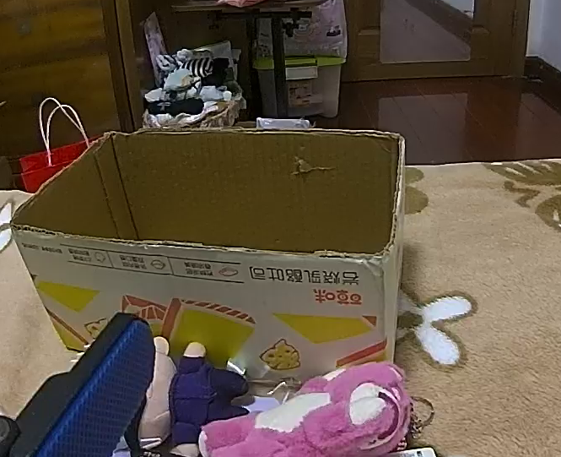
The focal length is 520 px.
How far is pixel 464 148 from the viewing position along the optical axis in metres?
1.580

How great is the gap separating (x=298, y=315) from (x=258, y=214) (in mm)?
158

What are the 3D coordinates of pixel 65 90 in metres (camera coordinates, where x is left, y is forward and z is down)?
(0.684, 1.488, -0.401)

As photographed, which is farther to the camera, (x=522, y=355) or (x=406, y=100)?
(x=406, y=100)

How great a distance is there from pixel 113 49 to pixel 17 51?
37.4cm

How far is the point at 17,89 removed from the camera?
148.5cm

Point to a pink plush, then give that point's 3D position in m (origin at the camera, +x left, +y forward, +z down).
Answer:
[310,423], at (-0.011, 0.242, 0.095)

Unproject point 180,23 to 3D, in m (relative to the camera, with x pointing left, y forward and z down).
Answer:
(0.332, 1.538, -0.631)

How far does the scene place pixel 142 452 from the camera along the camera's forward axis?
0.279 m

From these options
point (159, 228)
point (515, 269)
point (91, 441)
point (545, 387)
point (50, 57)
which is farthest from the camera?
point (50, 57)

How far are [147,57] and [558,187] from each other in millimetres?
1292

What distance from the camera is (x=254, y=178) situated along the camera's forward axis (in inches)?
16.12

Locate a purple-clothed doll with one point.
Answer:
(200, 394)

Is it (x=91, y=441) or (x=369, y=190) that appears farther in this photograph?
(x=369, y=190)

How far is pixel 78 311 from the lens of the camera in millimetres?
340

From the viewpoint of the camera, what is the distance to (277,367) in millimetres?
315

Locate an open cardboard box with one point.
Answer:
(217, 242)

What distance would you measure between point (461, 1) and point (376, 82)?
0.500 m

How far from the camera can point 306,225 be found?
1.378 ft

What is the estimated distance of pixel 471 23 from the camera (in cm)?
195.0
